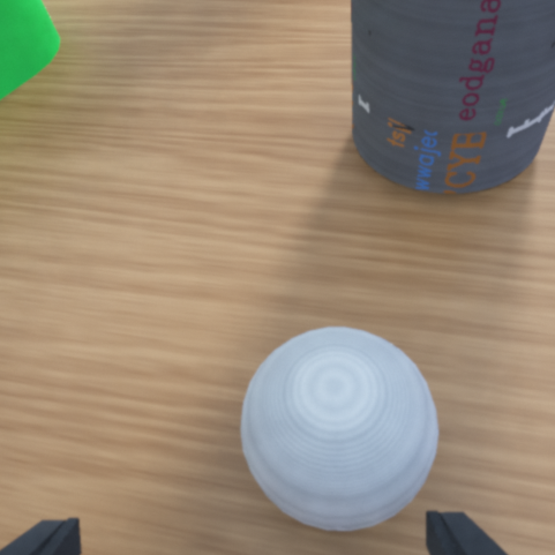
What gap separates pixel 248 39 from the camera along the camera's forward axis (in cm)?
24.4

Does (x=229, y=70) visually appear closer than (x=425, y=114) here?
No

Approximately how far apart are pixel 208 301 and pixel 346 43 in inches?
5.53

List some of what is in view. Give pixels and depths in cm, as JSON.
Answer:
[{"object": "ball", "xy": [339, 428], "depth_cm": 9.6}, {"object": "can", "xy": [462, 64], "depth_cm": 13.4}]

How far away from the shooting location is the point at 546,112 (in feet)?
0.510

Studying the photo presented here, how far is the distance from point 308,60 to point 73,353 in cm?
15.5

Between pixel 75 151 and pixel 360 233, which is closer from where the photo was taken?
pixel 360 233

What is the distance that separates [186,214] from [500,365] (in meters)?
0.113

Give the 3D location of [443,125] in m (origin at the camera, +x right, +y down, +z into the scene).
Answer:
(0.047, -0.043, 0.150)

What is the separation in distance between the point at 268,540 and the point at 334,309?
0.214 ft

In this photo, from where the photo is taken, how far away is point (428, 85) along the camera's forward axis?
0.466 feet

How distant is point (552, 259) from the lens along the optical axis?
15.9 centimetres

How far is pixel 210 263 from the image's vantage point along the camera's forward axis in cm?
17.4

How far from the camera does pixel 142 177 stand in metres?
0.201

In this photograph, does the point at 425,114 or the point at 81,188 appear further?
the point at 81,188

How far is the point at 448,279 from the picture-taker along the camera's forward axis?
0.159 m

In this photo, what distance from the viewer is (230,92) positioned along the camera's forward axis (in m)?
0.224

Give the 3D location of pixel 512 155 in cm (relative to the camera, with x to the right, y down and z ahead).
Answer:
(7.3, -3.8, 16.2)
